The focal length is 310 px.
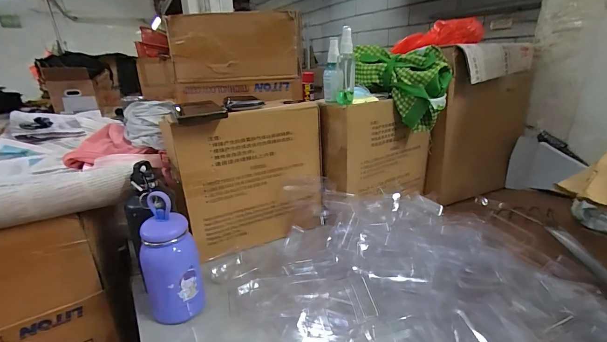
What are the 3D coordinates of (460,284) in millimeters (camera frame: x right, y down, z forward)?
(231, 167, 450)

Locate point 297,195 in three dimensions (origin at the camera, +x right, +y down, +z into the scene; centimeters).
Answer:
(-1.2, 5.1, 65.4)

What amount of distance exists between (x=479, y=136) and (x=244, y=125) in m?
0.636

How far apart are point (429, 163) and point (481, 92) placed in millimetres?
218

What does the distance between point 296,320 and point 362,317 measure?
0.309 feet

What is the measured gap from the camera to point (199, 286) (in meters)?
0.464

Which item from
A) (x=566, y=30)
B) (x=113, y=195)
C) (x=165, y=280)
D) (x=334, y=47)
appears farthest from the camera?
(x=566, y=30)

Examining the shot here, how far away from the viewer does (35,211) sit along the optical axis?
0.449 m

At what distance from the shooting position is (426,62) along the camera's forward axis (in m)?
0.634

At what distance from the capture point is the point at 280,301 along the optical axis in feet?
1.560

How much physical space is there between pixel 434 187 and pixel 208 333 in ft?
2.047

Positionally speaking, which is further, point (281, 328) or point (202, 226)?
point (202, 226)

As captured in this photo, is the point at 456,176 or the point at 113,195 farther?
the point at 456,176

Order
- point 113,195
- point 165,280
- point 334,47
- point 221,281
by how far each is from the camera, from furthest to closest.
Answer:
point 334,47 → point 221,281 → point 113,195 → point 165,280

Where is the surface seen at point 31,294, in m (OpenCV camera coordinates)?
(-0.435, 0.198, 0.503)

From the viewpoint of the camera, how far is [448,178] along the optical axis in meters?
0.802

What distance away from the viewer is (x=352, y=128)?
0.597m

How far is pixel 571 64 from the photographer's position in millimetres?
792

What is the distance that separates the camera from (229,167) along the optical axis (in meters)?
0.576

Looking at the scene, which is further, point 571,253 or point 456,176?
point 456,176

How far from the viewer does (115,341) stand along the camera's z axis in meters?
0.584

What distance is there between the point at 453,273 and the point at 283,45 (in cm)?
63.9

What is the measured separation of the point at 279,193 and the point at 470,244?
1.209ft
